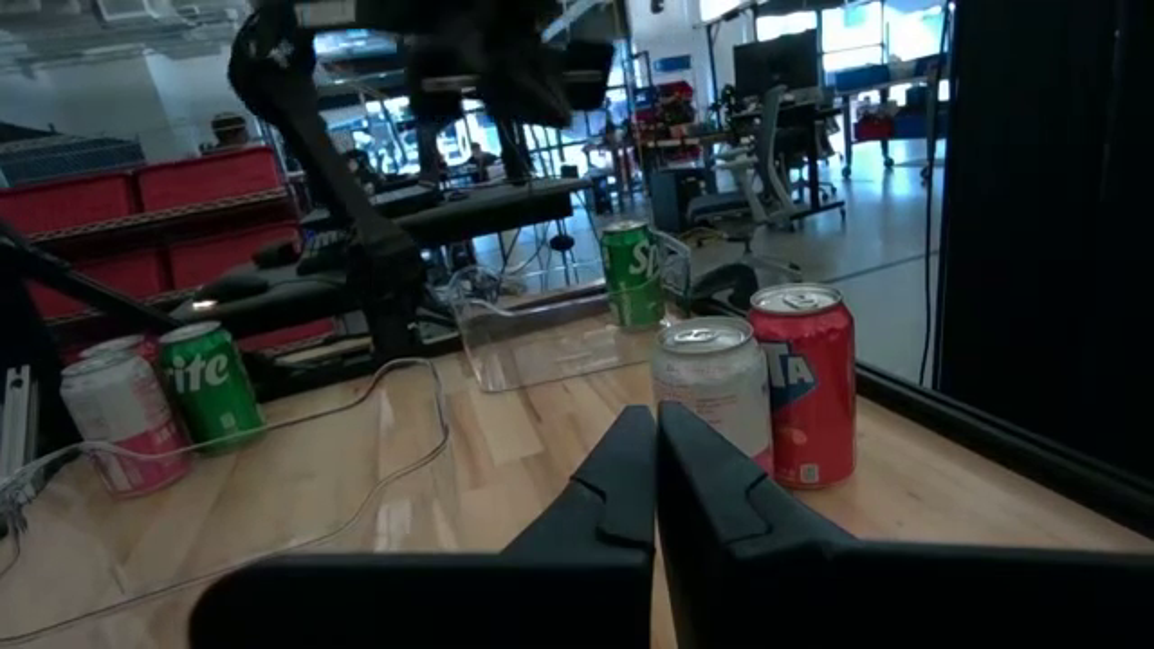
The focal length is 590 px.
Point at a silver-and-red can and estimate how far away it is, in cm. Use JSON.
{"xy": [110, 386], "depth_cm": 49.4}
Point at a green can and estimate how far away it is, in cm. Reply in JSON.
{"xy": [202, 363], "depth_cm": 55.1}
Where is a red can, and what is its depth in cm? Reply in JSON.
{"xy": [799, 316], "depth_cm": 34.0}
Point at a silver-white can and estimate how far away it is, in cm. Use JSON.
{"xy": [711, 377], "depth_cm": 31.9}
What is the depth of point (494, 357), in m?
0.691
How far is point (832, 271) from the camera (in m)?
3.006
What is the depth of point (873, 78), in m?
4.289
